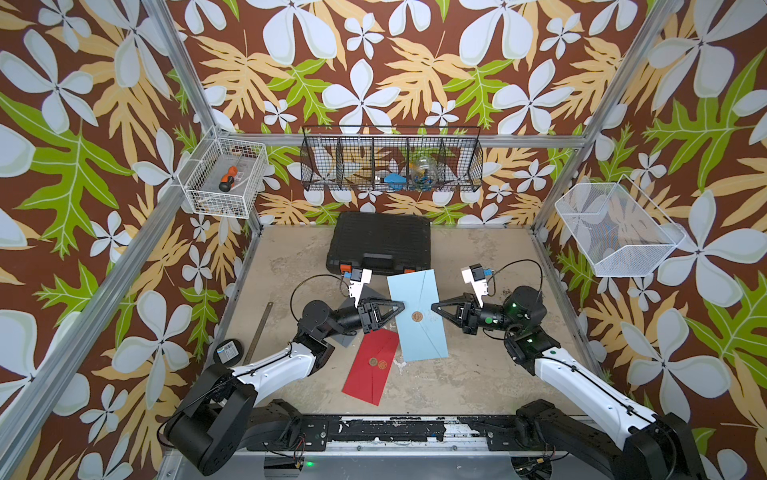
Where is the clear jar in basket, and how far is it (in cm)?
(424, 178), 97.5 cm
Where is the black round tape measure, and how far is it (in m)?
(228, 353), 0.875 m
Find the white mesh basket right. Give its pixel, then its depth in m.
(621, 233), 0.827 m
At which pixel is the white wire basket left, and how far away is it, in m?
(248, 157), 0.963 m
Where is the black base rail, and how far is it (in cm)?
(495, 433), 74.9 cm
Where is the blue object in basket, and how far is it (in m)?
(396, 181), 0.961 m
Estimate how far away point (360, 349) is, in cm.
90.3
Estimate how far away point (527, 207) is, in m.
1.20
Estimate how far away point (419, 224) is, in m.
1.15
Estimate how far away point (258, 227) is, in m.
1.25
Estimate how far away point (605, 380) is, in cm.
89.5
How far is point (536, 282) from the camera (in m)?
1.06
